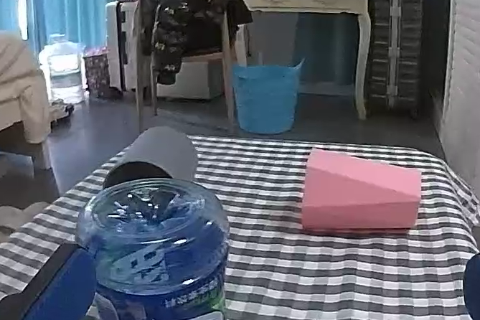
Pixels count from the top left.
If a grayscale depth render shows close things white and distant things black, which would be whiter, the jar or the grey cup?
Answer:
The jar.
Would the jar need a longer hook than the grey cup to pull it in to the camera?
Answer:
No.
